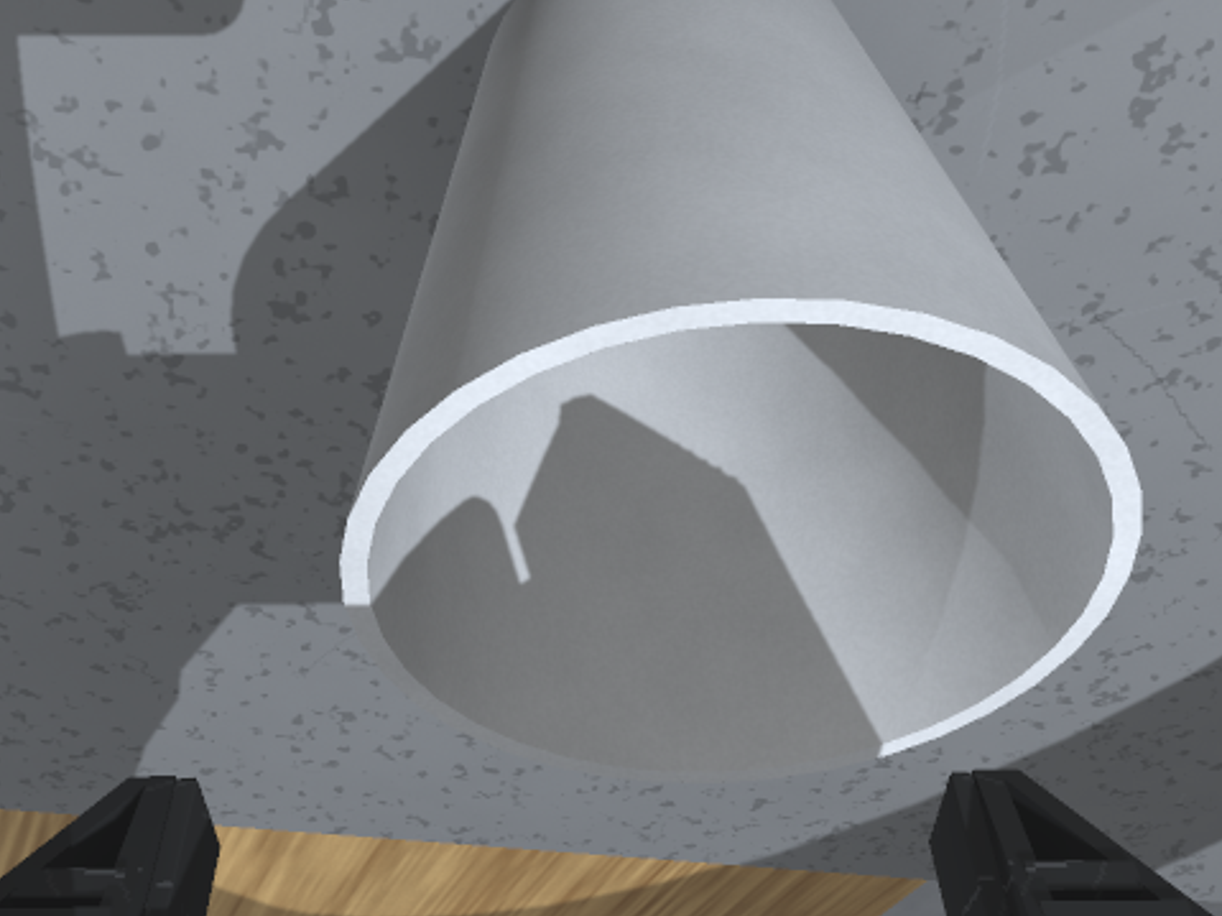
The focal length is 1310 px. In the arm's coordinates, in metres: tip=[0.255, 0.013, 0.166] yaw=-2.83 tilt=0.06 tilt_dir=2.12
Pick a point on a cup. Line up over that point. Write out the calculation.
Cup: at (730, 463)
Going straight down, the gripper lands at: (553, 8)
Error right in the picture ≈ 0.027 m
Error up in the picture ≈ -0.053 m
Picture right, in the arm's axes = (cos(yaw), sin(yaw)) = (cos(-2.83), sin(-2.83)) = (-0.952, -0.307)
Picture up, in the arm's axes = (-sin(yaw), cos(yaw)) = (0.307, -0.952)
Move = error right × picture right + error up × picture up = 0.027 × (-0.952, -0.307) + (-0.053) × (0.307, -0.952) = (-0.042, 0.042) m
Goal = tip + move = (0.255, 0.013) + (-0.042, 0.042) = (0.213, 0.055) m
Distance to move = √((-0.042)² + 0.042²) = 0.059 m
Lined up before the move (within 0.02 m)? 0.059 ≥ 0.02, so no
